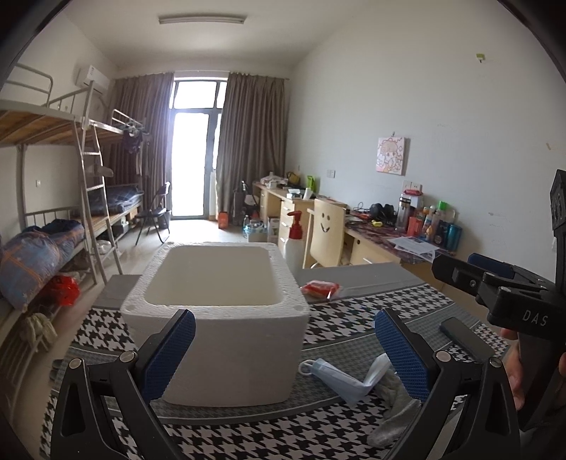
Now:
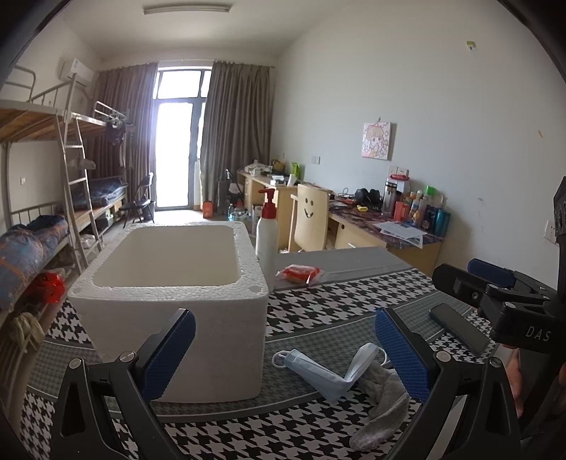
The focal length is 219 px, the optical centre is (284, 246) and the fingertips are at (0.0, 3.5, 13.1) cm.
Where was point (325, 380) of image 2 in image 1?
[347, 385]
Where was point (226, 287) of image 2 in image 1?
[274, 306]
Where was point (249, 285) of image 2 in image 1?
[294, 305]
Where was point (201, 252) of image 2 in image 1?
[239, 270]
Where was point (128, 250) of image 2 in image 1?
[171, 269]
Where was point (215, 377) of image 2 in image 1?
[252, 383]
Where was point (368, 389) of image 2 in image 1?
[383, 394]
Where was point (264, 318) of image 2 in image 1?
[302, 332]
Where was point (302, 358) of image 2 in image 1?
[327, 366]
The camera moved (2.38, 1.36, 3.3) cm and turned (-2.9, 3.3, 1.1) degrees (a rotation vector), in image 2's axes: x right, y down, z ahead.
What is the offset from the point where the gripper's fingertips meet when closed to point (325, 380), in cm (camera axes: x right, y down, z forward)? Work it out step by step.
In image 1: (347, 385)
Lens distortion: too large to triangulate
Estimated depth ~ 20.6 cm
Right of the camera ~ 4.5 cm
Down from the camera ~ 14.9 cm
Offset = (right, down, depth) - fingertips = (4.5, 14.9, 20.6) - (0.0, 3.5, 13.1) = (4.5, 11.4, 7.5) cm
Between the fingers? no
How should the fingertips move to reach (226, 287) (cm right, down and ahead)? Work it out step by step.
In image 1: (274, 306)
Lens distortion: small
Without the rotation = (274, 306) rotated by (2.9, -3.3, -1.1) degrees = (263, 295)
Shift in x = 263 - 226 = 37 px
Pixels from centre = 263 - 284 = -21 px
Depth = (focal length * move right - pixels from centre * move ahead) / shift = (219 * 2.38 - (-21) * 3.3) / 37 = (521.22 - (-69.3)) / 37 = 590.52 / 37 = 16.0 cm
Right of the camera ~ -4.4 cm
Down from the camera ~ 3.1 cm
Offset = (right, down, depth) - fingertips = (-4.4, 3.1, 16.0) - (0.0, 3.5, 13.1) = (-4.4, -0.4, 2.9) cm
Between the fingers? no
